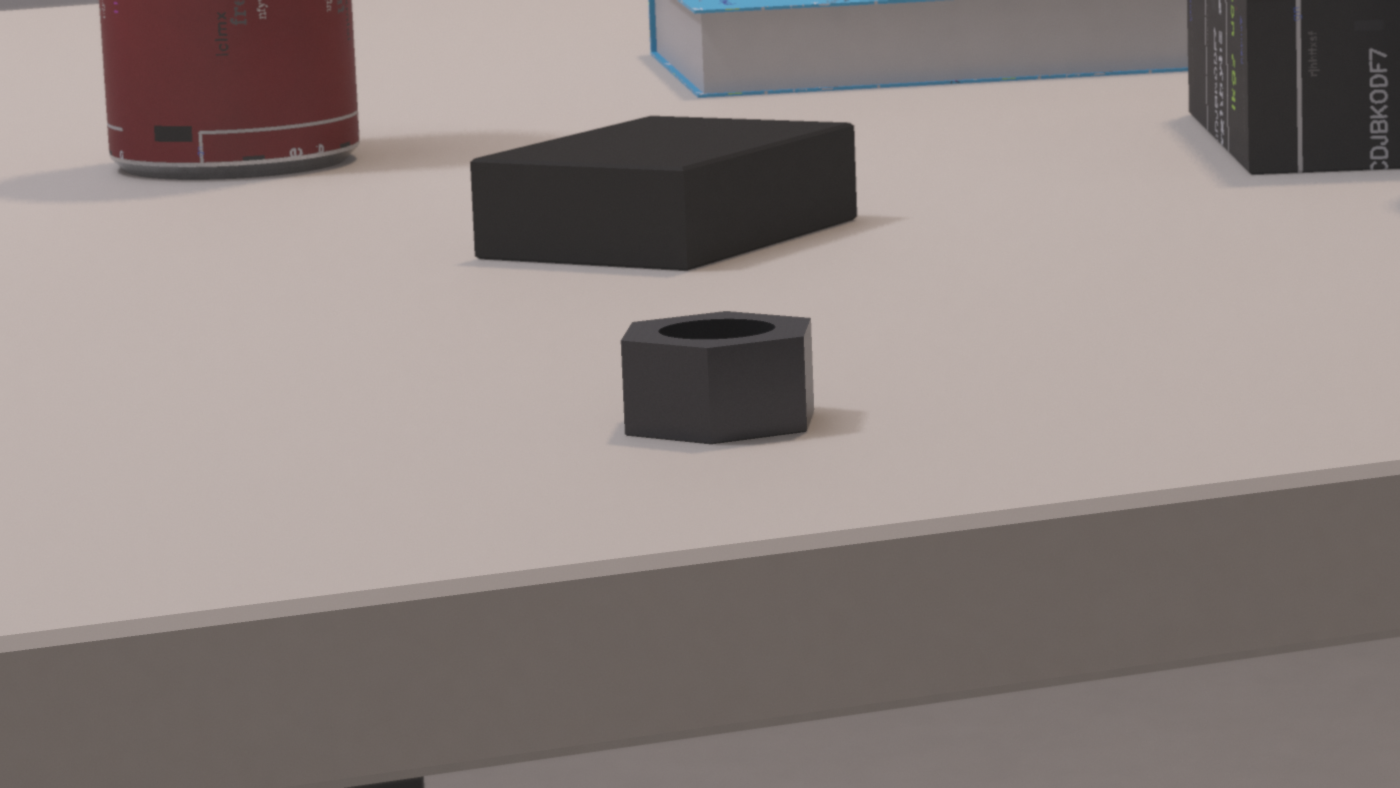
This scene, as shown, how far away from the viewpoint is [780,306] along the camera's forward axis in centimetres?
86.1

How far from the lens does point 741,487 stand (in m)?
0.689

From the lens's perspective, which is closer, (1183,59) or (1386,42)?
(1386,42)

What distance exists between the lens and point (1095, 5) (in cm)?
122.7

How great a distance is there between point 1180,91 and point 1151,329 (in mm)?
380

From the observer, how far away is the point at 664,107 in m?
1.198

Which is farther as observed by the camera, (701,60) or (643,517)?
(701,60)

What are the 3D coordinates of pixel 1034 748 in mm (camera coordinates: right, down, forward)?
(282, 299, 3542)

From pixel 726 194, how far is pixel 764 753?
2.663 metres

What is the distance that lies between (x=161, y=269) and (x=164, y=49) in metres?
0.149

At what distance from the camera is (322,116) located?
1.090 m

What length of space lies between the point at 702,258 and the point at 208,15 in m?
0.214

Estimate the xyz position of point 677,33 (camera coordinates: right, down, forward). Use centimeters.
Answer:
(-0.7, -10.9, 127.5)

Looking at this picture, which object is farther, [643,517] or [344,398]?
[344,398]

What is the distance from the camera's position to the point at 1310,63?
1012 millimetres

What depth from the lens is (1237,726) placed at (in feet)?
11.760

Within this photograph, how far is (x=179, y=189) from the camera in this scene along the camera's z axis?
1.070 meters

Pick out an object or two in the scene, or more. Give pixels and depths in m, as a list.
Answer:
- box (663, 192): 0.908 m
